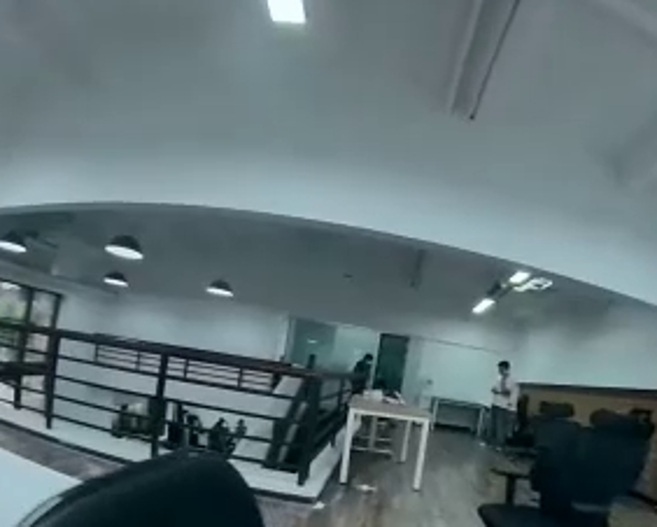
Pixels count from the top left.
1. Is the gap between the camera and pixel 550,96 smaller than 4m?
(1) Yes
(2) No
(1) Yes
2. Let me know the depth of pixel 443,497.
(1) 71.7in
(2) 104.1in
(2) 104.1in
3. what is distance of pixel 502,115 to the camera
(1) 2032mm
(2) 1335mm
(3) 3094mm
(3) 3094mm
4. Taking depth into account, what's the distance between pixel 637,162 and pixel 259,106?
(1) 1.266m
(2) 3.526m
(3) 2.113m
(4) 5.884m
(2) 3.526m
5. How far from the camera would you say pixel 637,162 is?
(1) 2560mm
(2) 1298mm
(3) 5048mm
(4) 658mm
(1) 2560mm
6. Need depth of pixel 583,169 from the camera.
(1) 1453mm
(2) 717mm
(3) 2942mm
(3) 2942mm
